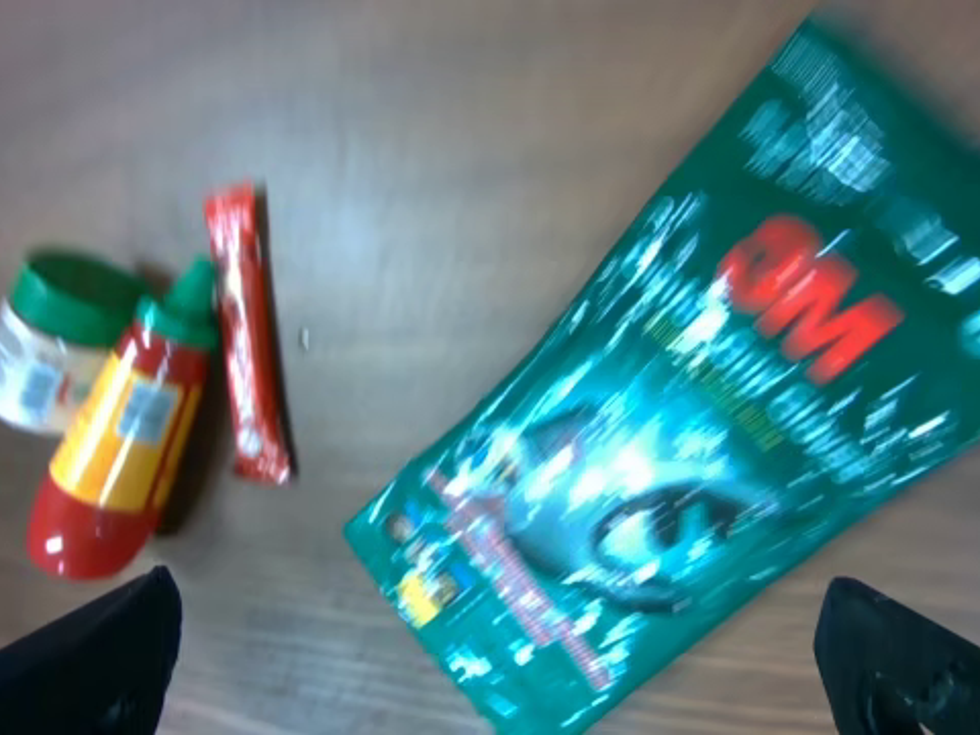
Operator: Horizontally in the photo, is the path from the label to the red sachet to the right or to the left?
Robot: right
Operator: Is the green-lidded jar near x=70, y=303 more than 0.1 m in width? (Y/N)
Robot: N
Operator: In the frame, which way do you look from the red sachet to find the green-lidded jar: down or up?
Robot: up
Operator: In the wrist camera image, does the red sachet need to be moved right or left to be at the green-lidded jar?
Robot: left
